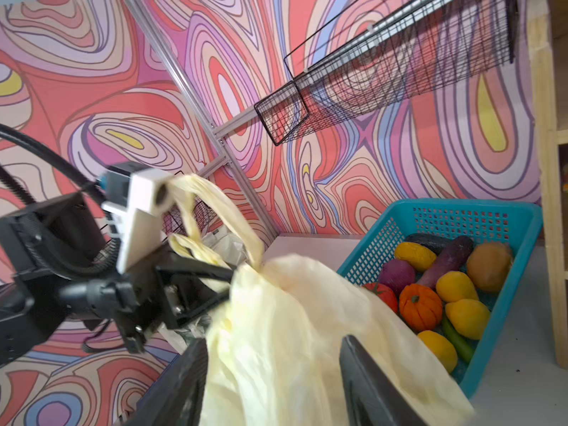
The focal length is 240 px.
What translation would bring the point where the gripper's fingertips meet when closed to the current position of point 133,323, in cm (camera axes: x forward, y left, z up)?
(10.4, 12.4, -3.9)

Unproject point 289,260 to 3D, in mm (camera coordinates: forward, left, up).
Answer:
(214, -4, -40)

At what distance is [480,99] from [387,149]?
181 mm

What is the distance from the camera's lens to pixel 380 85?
0.51m

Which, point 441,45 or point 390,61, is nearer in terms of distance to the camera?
point 441,45

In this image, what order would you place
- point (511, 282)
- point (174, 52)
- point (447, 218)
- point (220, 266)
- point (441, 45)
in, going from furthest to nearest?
point (174, 52) > point (447, 218) > point (441, 45) > point (511, 282) > point (220, 266)

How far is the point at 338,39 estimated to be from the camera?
50.4cm

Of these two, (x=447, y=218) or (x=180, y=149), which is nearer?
(x=447, y=218)

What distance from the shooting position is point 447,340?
1.333 feet

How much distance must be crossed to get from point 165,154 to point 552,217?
0.87 meters

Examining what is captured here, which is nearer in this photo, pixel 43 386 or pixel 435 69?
pixel 435 69

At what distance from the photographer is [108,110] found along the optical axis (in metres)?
0.68

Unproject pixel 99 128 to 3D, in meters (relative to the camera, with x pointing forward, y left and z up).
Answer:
(0.663, 0.531, 0.227)

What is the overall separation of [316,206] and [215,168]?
38.9 centimetres

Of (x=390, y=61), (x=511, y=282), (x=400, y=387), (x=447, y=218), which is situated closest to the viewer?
(x=400, y=387)

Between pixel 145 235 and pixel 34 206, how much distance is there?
0.10 metres

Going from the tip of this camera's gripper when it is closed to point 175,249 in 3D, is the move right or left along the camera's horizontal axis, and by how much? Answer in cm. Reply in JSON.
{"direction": "left", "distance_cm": 9.8}

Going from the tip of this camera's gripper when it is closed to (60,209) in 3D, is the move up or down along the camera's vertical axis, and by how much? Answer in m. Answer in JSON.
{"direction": "up", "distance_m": 0.053}

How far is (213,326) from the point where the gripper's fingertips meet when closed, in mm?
126

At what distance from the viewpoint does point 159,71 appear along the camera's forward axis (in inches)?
30.74

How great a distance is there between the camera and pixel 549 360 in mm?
344

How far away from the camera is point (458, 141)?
489 millimetres

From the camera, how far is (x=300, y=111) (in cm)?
65.9

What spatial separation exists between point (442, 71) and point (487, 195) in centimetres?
25.5

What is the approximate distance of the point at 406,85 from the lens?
484mm

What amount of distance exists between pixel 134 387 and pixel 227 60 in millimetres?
947

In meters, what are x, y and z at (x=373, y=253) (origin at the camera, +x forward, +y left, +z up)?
(0.562, -0.206, -0.089)
